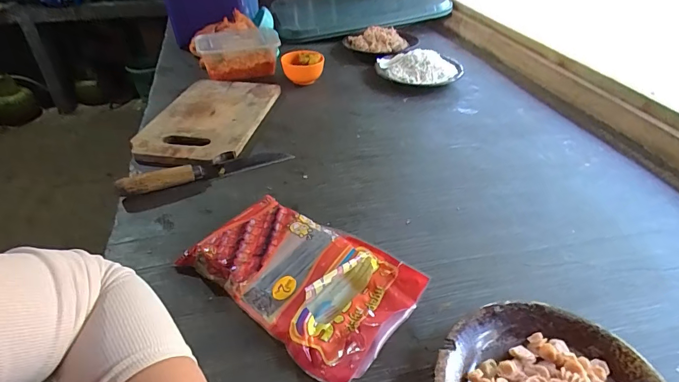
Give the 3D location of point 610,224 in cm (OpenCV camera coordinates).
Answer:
(34.8, 4.2, 50.9)

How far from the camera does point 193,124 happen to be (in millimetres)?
673

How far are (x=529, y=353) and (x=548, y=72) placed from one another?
649 mm

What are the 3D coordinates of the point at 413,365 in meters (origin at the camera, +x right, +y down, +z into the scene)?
(0.067, 0.158, 0.361)

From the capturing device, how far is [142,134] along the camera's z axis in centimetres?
64.3

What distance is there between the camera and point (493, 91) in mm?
832

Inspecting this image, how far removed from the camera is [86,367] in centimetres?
29.1

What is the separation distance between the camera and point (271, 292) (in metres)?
0.389

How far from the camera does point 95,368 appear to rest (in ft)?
0.951

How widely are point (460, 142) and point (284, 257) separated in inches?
14.96

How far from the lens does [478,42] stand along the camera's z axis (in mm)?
1013

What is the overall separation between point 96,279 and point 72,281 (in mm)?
21

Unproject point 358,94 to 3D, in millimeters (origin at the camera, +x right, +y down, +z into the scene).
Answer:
(39, -196, 803)

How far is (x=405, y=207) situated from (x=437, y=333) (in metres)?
0.185

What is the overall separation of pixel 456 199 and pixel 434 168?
7.5 centimetres

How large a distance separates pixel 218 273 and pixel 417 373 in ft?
0.727

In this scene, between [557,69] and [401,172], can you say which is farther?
[557,69]

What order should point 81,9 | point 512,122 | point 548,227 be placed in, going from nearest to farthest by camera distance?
point 548,227 → point 512,122 → point 81,9

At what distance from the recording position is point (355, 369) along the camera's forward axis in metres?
0.338

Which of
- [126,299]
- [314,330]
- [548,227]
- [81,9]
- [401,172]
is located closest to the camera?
[126,299]

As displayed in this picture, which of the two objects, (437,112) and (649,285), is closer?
(649,285)

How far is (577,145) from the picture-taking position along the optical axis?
2.180 ft

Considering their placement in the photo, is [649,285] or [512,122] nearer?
[649,285]
